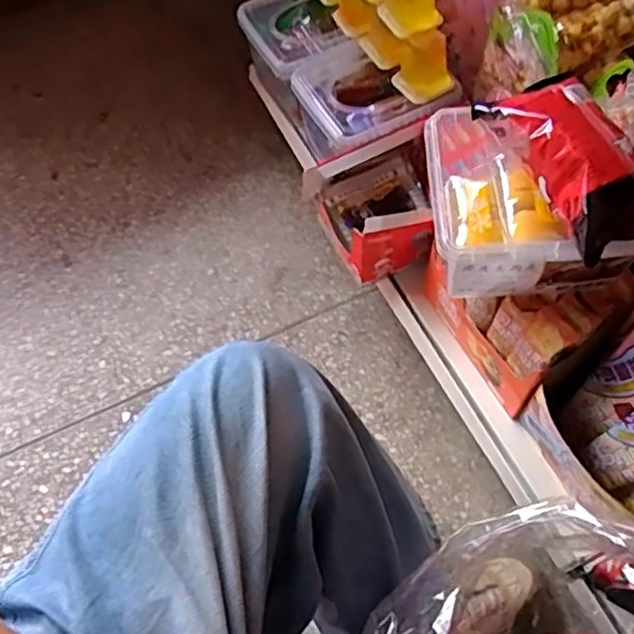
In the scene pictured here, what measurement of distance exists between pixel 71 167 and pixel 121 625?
904mm

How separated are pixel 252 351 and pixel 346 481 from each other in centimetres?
14.5

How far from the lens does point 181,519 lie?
1.507 feet

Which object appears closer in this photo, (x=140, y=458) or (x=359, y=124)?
(x=140, y=458)

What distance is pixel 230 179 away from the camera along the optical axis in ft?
3.69

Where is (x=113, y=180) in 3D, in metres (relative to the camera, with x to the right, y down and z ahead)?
(-0.336, -0.224, 1.118)

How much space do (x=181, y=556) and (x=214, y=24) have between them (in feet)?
3.99

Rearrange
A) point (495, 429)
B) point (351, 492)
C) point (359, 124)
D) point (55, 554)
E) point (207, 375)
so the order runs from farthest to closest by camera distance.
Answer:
point (359, 124)
point (495, 429)
point (351, 492)
point (207, 375)
point (55, 554)

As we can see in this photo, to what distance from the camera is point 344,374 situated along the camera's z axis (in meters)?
0.93

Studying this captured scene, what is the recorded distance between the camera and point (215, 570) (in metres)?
0.45

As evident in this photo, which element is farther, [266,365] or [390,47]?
[390,47]

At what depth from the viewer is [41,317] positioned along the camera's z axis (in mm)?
1001

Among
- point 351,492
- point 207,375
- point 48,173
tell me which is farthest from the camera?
point 48,173

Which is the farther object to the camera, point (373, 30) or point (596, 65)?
point (373, 30)

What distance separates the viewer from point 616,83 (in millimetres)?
632

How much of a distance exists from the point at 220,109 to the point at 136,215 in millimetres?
242

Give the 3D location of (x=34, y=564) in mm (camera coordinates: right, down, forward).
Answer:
(-199, 175, 465)

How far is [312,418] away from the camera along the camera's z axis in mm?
527

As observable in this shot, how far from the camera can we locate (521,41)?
2.320 ft

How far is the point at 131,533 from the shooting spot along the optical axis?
45.8 centimetres

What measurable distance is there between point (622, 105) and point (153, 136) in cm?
81.4

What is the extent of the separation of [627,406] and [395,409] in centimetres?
33.4

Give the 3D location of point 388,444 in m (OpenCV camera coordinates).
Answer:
(0.097, 0.174, 0.879)
